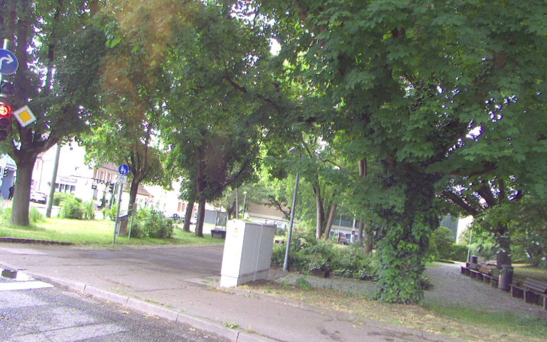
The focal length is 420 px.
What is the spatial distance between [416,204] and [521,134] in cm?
295

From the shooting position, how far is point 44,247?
11.5 m

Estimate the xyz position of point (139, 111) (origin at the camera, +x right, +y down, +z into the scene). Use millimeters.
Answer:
(-4136, -1726, 12910)

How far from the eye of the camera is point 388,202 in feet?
25.6

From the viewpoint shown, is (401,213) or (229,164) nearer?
(401,213)

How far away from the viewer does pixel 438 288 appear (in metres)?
15.2

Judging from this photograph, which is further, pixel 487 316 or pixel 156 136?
pixel 156 136

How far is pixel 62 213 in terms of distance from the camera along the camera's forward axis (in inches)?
1158

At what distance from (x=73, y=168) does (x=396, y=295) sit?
58503mm

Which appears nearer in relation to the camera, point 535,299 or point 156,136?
point 535,299

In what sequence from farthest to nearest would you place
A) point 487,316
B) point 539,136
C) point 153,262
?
point 153,262 → point 487,316 → point 539,136

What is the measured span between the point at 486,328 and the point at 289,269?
24.9 feet

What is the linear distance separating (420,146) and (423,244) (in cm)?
286

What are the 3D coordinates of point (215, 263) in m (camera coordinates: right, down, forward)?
(-1.97, 2.99, 13.78)

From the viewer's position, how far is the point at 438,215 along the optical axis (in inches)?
326

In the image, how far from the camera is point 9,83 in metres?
13.2

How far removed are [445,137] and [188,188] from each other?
70.1 ft

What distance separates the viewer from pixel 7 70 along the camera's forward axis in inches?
416

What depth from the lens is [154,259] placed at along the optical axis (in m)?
12.4

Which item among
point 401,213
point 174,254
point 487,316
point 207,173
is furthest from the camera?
point 207,173

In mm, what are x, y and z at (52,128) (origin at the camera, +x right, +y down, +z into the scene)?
(-7727, -1417, 14527)

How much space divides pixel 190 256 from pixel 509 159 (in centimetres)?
1118

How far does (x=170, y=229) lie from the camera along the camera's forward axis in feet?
74.3
